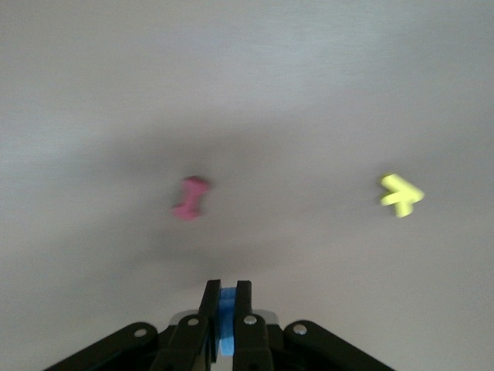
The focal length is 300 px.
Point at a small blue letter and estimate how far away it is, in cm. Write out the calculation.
Pixel: (228, 317)
Edge pixels: (225, 355), (227, 288)
Apparent size = sqrt((227 - 225)^2 + (355 - 288)^2) = 67 px
Physical size: about 3.1 cm
Distance = focal length * physical size / apparent size = 300 * 3.1 / 67 = 13.9 cm
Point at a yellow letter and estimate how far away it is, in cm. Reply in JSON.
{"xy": [400, 195], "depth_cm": 23.2}
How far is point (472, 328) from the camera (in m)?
0.282
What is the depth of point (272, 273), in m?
0.258
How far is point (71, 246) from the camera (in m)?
0.248
